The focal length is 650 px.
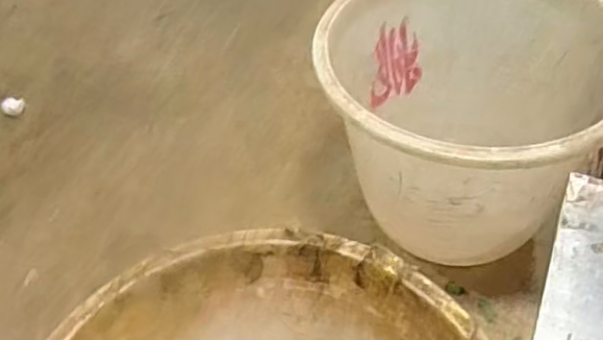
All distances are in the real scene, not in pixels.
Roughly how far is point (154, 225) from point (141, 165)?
0.892 feet

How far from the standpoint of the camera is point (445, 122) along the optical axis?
189.1cm

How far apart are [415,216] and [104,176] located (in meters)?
1.040

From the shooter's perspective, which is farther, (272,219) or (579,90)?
(272,219)

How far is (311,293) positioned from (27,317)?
942 mm

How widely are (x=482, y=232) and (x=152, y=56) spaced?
4.888 feet

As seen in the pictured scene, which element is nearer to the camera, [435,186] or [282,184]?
[435,186]

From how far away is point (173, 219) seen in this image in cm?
186.9

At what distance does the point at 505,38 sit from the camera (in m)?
1.708

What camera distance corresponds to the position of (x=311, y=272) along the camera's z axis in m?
1.109

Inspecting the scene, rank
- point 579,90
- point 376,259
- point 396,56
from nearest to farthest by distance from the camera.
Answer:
point 376,259 < point 579,90 < point 396,56

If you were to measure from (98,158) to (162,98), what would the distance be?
0.337 meters

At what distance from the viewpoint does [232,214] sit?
73.74 inches

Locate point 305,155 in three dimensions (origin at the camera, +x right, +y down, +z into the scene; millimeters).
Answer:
(13, -44, 1998)

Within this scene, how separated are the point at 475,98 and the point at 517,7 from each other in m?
0.284

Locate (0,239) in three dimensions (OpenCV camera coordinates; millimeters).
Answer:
(-880, 202, 1879)

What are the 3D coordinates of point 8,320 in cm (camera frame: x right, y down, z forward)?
(-76.6, 39.3, 169.1)

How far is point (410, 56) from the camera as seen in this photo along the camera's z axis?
178.7 centimetres

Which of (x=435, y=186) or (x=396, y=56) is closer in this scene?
(x=435, y=186)

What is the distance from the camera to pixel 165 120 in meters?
2.196

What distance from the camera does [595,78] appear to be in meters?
1.506

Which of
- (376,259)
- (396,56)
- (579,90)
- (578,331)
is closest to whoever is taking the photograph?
(578,331)

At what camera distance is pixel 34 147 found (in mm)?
2131
